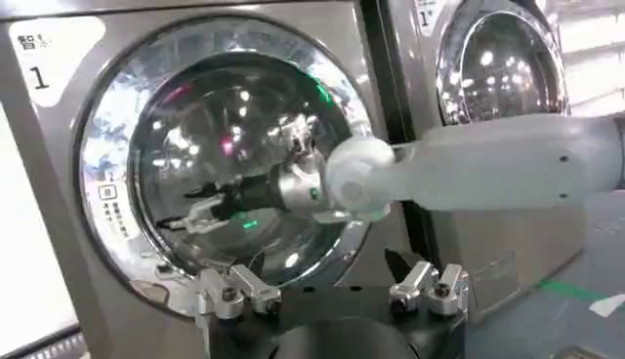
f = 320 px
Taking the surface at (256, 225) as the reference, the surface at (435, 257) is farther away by 252 millimetres.
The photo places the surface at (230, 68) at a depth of 606 millimetres.
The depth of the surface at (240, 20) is 592 millimetres.
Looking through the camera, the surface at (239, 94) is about 630 millimetres away.
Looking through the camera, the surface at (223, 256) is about 638 millimetres away.
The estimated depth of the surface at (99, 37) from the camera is 512 millimetres.
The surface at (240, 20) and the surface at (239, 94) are 131 millimetres apart.
